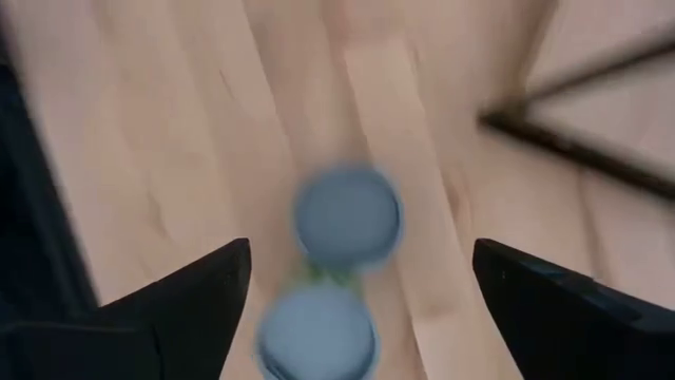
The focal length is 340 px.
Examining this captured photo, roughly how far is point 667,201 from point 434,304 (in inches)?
5.88

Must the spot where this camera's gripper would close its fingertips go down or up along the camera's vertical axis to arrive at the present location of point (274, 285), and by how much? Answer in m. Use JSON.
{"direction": "down", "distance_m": 0.044}

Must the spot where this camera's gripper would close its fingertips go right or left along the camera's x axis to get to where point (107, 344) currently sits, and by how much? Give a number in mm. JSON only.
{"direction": "left", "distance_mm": 42}

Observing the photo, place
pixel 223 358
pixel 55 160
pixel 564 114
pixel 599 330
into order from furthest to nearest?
1. pixel 55 160
2. pixel 564 114
3. pixel 223 358
4. pixel 599 330

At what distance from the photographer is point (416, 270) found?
0.229 metres

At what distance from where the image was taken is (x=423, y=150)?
0.225 meters

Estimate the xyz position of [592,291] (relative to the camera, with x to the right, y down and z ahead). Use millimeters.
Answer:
(52, 20, 69)

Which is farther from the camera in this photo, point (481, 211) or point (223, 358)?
point (481, 211)

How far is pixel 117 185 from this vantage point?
22.3 centimetres

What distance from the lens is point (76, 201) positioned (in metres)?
0.223

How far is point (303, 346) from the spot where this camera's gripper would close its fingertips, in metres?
0.092

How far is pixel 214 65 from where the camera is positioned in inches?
8.70

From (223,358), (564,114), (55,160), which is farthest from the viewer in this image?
(55,160)

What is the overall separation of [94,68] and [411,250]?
0.788 ft

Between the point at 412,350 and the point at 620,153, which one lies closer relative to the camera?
the point at 620,153

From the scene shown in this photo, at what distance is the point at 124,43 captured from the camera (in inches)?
8.66

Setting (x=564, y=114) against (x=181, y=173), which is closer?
(x=564, y=114)

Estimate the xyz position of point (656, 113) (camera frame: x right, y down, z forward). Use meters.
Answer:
(0.171, -0.042, 0.180)

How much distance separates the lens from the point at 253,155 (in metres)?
0.223

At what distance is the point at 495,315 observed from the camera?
96 mm

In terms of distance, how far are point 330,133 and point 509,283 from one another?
15.7 centimetres

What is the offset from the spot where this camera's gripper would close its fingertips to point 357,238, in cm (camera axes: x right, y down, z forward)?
(0.2, 0.8, 8.5)

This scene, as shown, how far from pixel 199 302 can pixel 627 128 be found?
0.220 m

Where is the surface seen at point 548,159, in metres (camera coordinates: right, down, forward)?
(0.143, -0.021, 0.226)

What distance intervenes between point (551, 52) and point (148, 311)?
0.212 m

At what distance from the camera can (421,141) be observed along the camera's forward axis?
0.738ft

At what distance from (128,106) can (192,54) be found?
0.054 m
